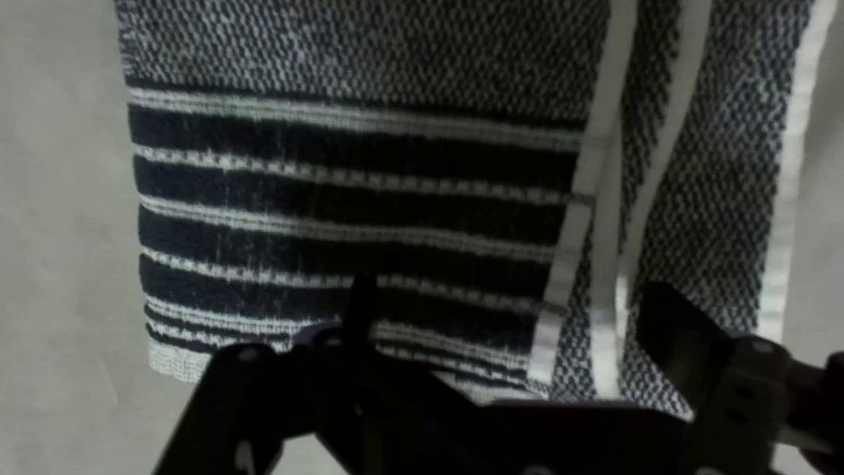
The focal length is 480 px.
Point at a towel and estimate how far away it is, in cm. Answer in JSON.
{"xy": [529, 154], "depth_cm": 15.3}
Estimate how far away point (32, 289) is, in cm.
25.0
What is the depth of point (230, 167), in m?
0.169
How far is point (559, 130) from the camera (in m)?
0.151
